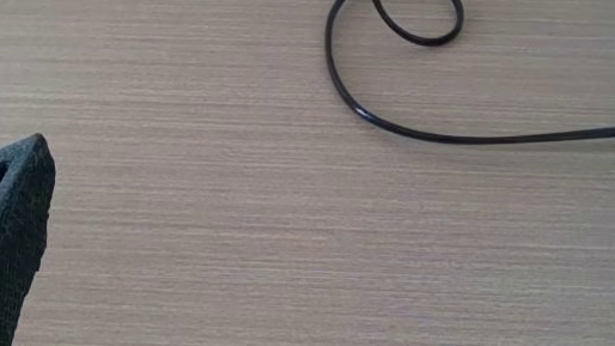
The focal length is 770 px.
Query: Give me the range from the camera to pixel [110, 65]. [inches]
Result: 15 inches.
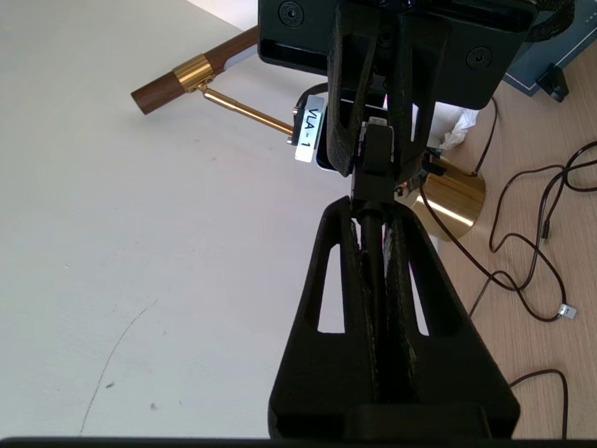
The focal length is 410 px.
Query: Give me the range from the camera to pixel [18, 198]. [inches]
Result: 19 inches.
